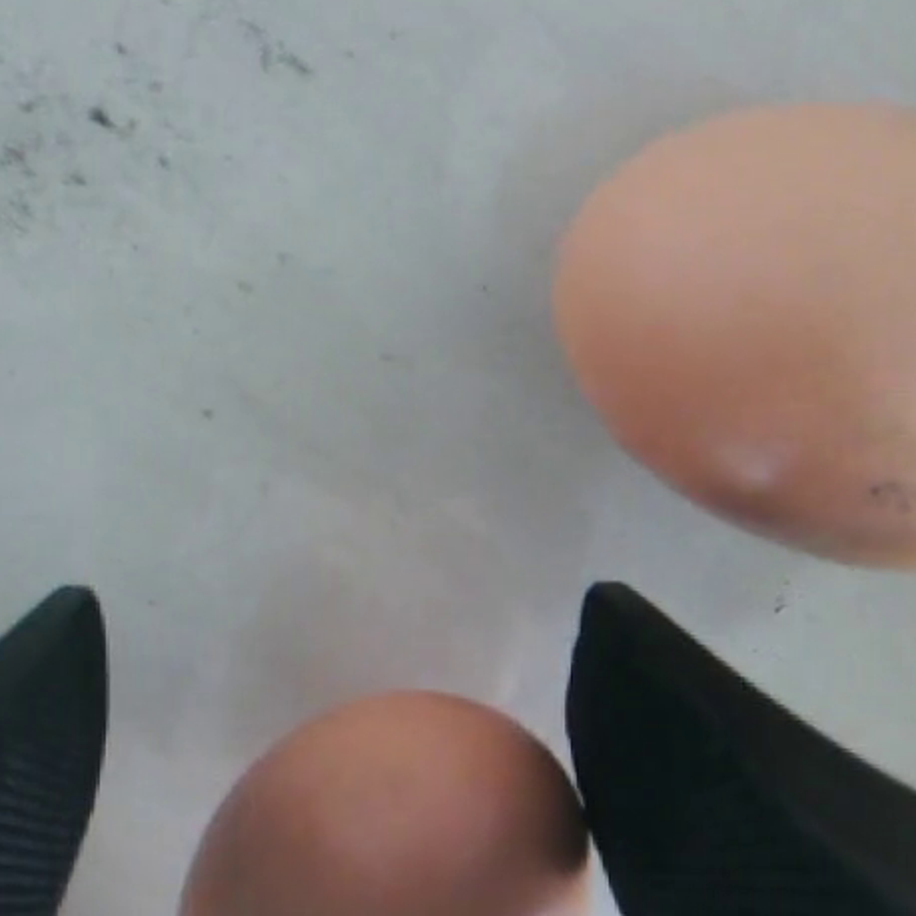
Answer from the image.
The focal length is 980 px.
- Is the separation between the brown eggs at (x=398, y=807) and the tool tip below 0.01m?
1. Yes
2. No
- 2
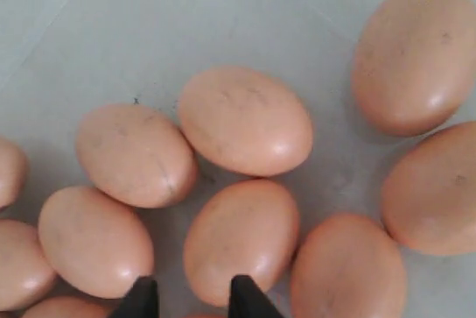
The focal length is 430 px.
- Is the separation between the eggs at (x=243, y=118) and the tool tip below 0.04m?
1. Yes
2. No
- 2
